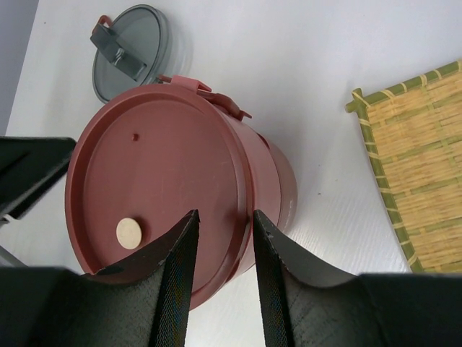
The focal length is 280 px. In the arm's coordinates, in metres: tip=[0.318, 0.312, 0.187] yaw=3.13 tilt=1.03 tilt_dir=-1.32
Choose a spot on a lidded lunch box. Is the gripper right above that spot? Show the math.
Lidded lunch box: at (159, 166)
Where the gripper would land: (232, 213)
Error right in the picture ~ -0.053 m
Error up in the picture ~ 0.030 m
Picture right, in the arm's axes = (cos(yaw), sin(yaw)) = (cos(3.13), sin(3.13)) = (-1.000, 0.012)
Picture up, in the arm's axes = (-sin(yaw), cos(yaw)) = (-0.012, -1.000)
Move = error right * picture right + error up * picture up = -0.053 * (-1.000, 0.012) + 0.030 * (-0.012, -1.000) = (0.053, -0.031) m
Goal = tip + move = (0.318, 0.312) + (0.053, -0.031) = (0.371, 0.281) m
Length of the move = sqrt(0.053**2 + (-0.031)**2) = 0.061 m
Lined up (within 0.02 m)? 0.061 >= 0.02, so no
